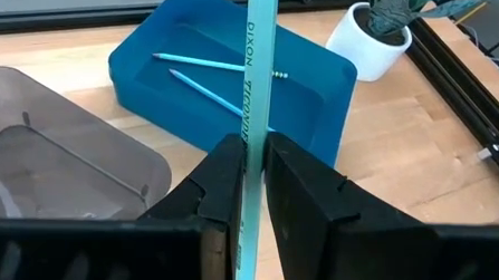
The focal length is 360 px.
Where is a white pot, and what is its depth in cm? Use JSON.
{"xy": [372, 55], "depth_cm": 50.5}
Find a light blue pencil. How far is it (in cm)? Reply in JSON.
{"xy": [179, 74], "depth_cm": 45.8}
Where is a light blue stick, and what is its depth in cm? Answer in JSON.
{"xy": [258, 102], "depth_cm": 9.6}
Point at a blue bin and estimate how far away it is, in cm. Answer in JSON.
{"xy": [193, 27], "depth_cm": 52.3}
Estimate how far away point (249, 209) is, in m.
0.104
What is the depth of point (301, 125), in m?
0.467
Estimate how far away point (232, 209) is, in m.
0.068
